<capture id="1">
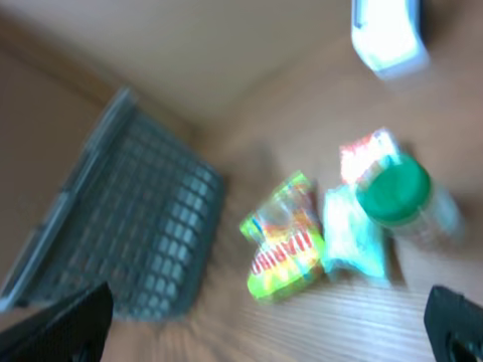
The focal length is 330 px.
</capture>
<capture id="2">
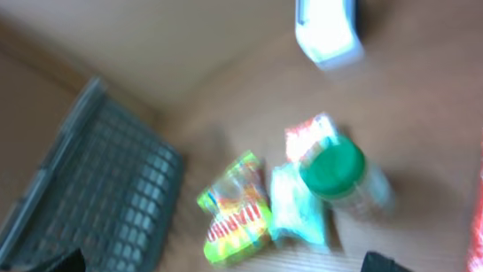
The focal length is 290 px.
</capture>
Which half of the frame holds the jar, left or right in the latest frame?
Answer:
right
